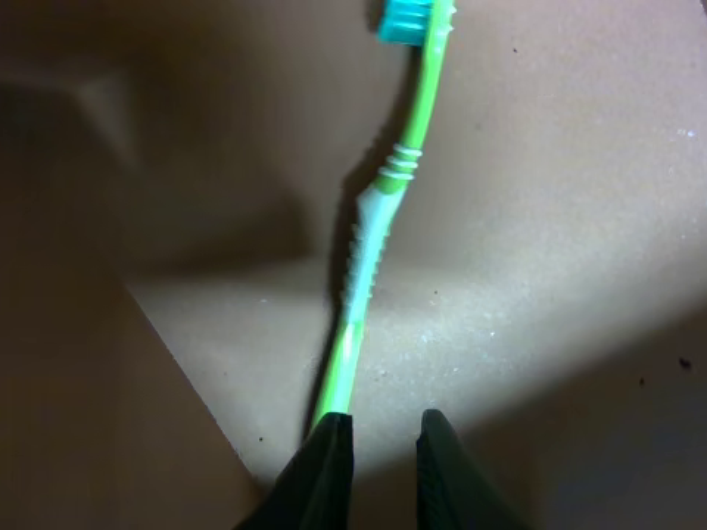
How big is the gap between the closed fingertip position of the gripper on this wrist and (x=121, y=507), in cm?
5.2

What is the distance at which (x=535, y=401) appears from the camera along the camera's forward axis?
0.501 feet

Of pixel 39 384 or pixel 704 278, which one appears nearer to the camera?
pixel 39 384

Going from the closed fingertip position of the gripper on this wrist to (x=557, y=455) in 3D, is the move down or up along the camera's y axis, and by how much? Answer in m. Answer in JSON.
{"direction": "down", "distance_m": 0.030}

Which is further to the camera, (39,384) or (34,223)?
(34,223)

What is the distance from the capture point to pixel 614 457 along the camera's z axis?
0.156m

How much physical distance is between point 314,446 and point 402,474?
0.284 ft

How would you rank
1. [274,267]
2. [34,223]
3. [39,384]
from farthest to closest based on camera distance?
[274,267] > [34,223] > [39,384]

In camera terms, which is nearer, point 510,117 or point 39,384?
point 39,384

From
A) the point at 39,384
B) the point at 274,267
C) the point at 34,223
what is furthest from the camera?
the point at 274,267

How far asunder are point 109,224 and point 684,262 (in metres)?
0.175

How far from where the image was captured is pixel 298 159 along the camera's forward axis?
138 millimetres

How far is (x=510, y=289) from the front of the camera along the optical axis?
5.76 inches

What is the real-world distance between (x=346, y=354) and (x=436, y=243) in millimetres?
43

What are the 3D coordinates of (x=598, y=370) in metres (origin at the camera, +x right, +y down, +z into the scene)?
(0.080, 0.034, 0.152)

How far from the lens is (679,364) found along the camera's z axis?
0.152m

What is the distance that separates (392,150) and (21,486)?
11.2 centimetres

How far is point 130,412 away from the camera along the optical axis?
11.5 cm

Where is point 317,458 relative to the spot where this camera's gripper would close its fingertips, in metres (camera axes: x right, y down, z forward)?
(-0.009, -0.002, -0.018)

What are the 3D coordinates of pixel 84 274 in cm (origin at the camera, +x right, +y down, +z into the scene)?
(-7.0, 0.3, 12.7)

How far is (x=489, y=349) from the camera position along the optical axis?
5.88 inches

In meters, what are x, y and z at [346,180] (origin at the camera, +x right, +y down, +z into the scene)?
(-0.002, -0.025, 0.139)

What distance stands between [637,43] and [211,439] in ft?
0.560

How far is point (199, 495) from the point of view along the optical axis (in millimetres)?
123

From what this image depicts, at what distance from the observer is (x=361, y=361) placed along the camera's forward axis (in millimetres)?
148

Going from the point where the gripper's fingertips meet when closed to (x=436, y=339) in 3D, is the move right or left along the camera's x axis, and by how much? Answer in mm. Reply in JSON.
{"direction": "right", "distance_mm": 23}

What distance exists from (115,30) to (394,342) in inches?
4.59
